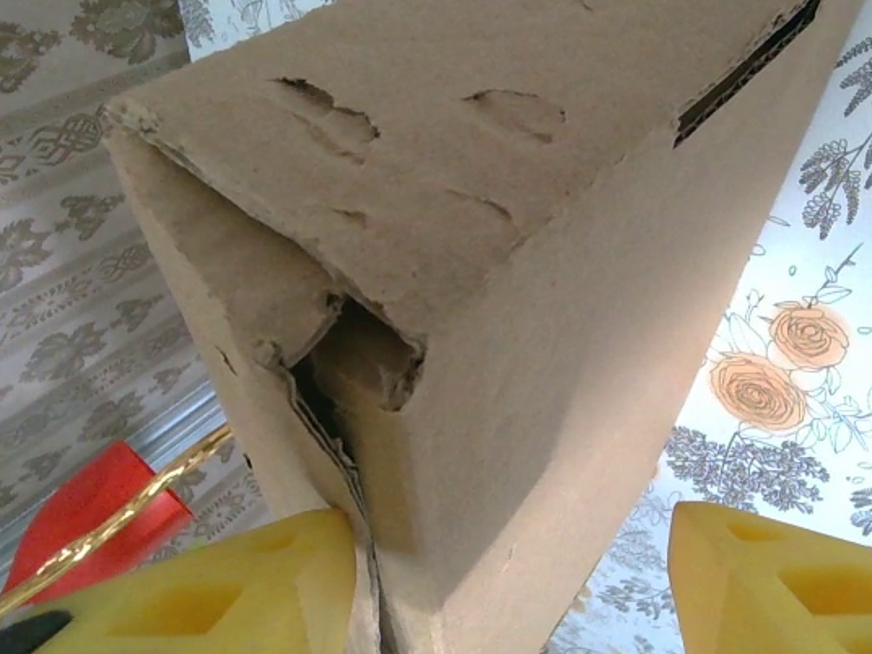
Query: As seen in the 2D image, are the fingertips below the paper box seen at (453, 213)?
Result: yes
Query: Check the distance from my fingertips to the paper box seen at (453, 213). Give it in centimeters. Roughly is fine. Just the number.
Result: 5
